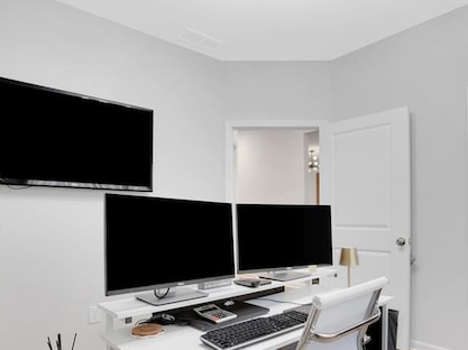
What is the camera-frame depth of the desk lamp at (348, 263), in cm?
250.6
